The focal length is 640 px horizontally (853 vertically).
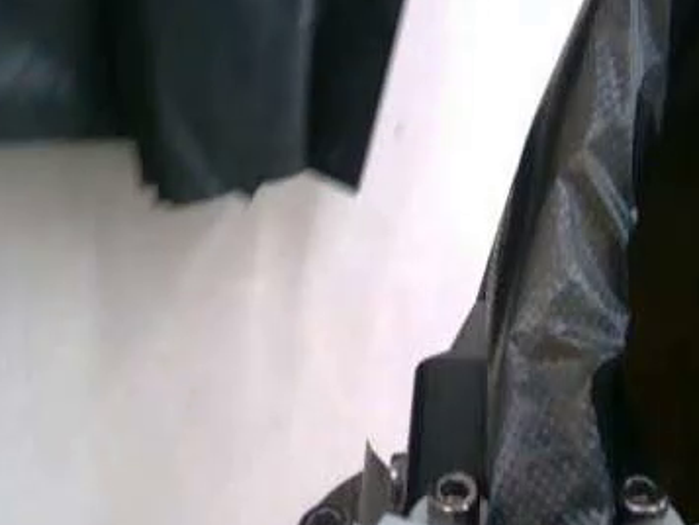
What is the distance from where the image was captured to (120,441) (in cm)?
41.0

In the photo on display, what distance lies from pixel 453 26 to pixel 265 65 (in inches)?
6.76

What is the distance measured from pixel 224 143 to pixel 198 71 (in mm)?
30

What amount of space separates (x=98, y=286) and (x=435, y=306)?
0.26 meters

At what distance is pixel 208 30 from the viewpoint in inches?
12.83

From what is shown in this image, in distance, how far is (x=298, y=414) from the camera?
488 mm

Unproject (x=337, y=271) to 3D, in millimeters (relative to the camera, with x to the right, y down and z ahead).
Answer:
(-7, 6, 475)

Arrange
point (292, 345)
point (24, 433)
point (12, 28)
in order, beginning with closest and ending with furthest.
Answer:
point (12, 28) → point (24, 433) → point (292, 345)

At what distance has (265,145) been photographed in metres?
0.36

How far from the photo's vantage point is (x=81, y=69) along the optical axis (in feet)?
1.02

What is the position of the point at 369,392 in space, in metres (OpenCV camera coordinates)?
(0.017, 0.081, 0.522)

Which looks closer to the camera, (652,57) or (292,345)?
(652,57)

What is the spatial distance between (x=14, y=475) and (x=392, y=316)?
0.26m

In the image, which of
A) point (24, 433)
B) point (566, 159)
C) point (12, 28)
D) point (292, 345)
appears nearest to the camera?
point (566, 159)

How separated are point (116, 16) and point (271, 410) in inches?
9.23

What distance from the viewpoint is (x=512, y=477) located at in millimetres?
93

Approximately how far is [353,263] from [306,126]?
0.385ft

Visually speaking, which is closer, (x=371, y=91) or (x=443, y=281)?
(x=371, y=91)

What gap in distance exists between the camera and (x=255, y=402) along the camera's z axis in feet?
1.52

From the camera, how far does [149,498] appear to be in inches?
17.05

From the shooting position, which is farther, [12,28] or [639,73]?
[12,28]

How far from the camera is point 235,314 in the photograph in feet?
1.44

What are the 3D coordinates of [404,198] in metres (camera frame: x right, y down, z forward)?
(0.043, -0.036, 0.487)
